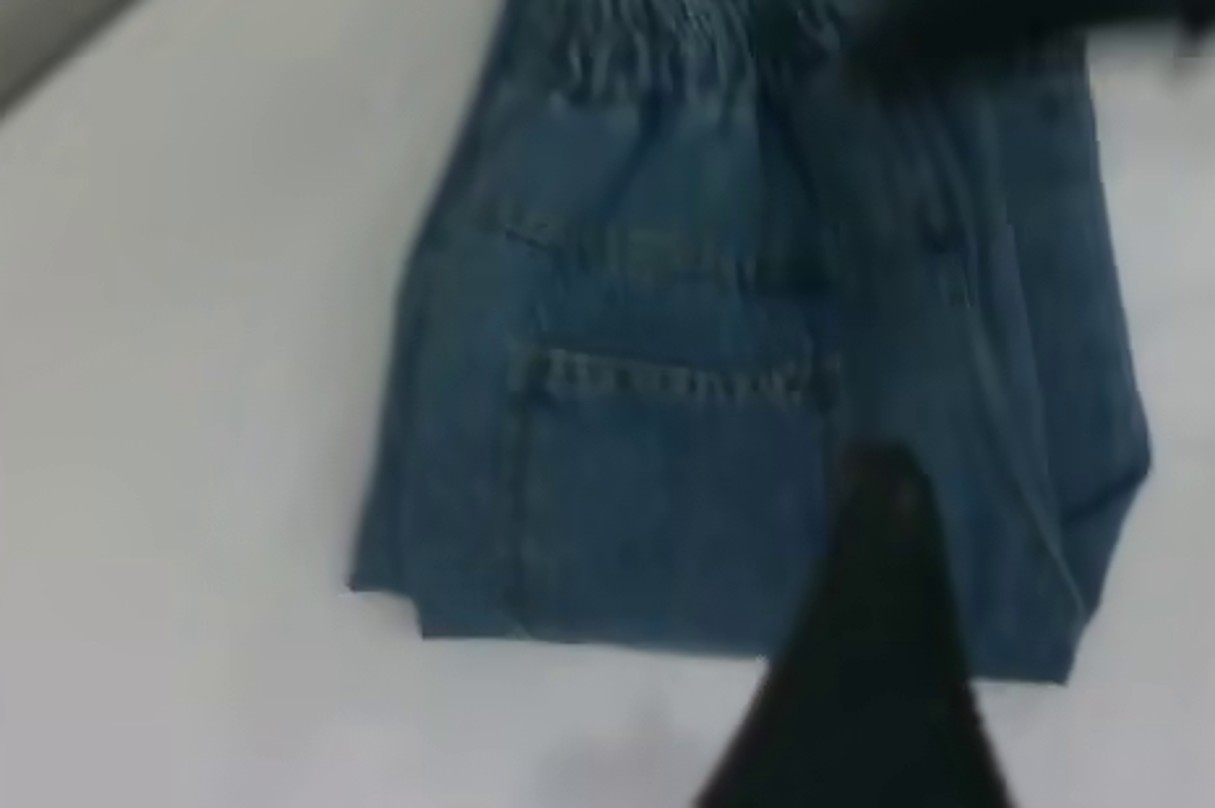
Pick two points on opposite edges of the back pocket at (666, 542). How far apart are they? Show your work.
Real span ≈ 9.3 cm
Endpoints: (660, 645), (677, 364)
Span in pixels = √((677 - 660)² + (645 - 364)²) = 282 px
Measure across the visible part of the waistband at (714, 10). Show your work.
Real span ≈ 13.3 cm
Endpoints: (510, 6), (854, 13)
Span in pixels = √((854 - 510)² + (13 - 6)²) = 344 px
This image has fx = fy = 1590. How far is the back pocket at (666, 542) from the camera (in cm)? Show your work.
Distance = focal length × real span / span in pixels = 1590 × 9.3 / 282 = 52.4 cm
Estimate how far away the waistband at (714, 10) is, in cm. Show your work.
Distance = focal length × real span / span in pixels = 1590 × 13.3 / 344 = 61.5 cm
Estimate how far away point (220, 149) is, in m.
0.616
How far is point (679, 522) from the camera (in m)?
0.534
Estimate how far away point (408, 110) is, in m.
0.623
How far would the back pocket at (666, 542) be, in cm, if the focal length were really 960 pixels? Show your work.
Distance = focal length × real span / span in pixels = 960 × 9.3 / 282 = 31.7 cm
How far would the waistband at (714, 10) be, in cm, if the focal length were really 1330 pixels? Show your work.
Distance = focal length × real span / span in pixels = 1330 × 13.3 / 344 = 51.4 cm
